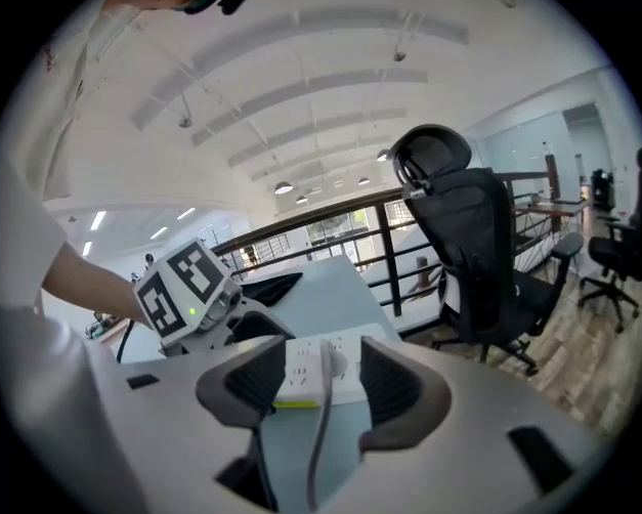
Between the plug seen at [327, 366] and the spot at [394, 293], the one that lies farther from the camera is the spot at [394, 293].
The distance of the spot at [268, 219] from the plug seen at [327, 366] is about 6.984 m.
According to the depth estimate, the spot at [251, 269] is 1.093 m from the camera.
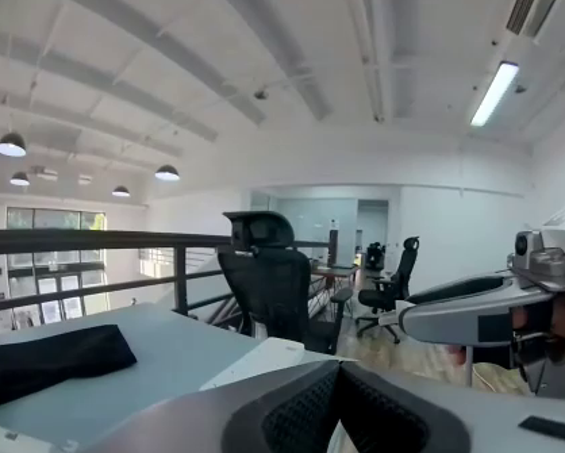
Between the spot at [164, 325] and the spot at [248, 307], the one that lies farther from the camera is the spot at [248, 307].
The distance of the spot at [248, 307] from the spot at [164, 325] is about 0.547 m.
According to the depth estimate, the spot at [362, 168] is 3.553 m from the camera.
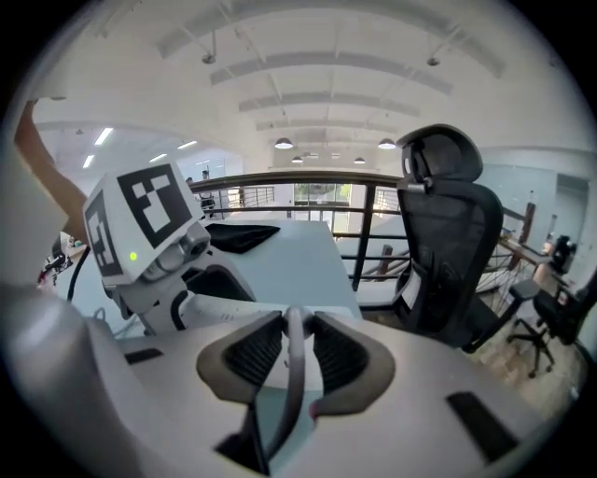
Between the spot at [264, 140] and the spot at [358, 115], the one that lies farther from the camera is the spot at [264, 140].
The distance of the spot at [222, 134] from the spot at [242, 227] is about 4.460 m.
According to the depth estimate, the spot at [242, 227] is 0.553 m from the camera.
